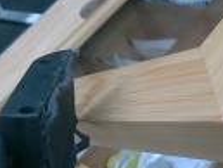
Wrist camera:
Nearer to camera: the spot at (113, 9), or the spot at (47, 50)?
1) the spot at (113, 9)
2) the spot at (47, 50)
Answer:
1
How far is the spot at (47, 130) to the spot at (189, 28)?
1) 378 mm
2) 1419 mm
3) 195 mm
4) 732 mm
Answer:
3
Which one's nearer, the spot at (189, 28) or the spot at (6, 125)?
1) the spot at (189, 28)
2) the spot at (6, 125)
Answer:
2
How far is the spot at (45, 132) from me, looking through this camera?
1) 80 mm
2) 168 mm
Answer:
1
Range to the spot at (113, 163)?
1) 225 mm
2) 383 mm
3) 132 mm
Answer:
1
How far from the spot at (47, 50) is the spot at (45, 132)?
1) 674 mm
2) 2062 mm
3) 1179 mm
4) 385 mm
Answer:
4
depth of the spot at (47, 130)
1) 81 mm
2) 54 mm
Answer:
1
